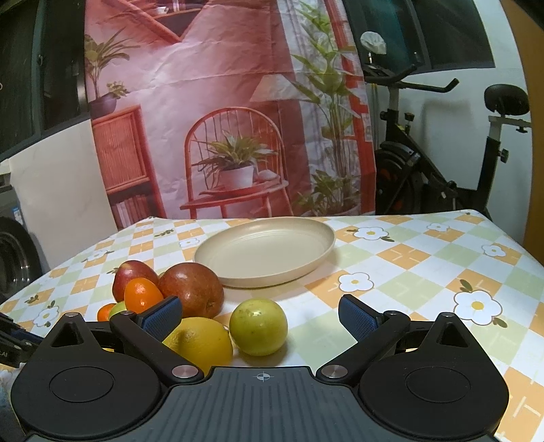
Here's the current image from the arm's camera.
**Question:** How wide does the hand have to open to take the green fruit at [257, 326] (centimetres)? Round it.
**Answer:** 4 centimetres

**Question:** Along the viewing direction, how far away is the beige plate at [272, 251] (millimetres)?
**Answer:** 368 millimetres

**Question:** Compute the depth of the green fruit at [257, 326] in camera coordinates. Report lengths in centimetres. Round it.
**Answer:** 18 centimetres

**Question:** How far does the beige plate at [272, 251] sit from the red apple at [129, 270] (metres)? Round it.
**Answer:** 0.20 metres

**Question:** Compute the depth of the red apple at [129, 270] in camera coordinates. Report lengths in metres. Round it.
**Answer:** 0.25 metres

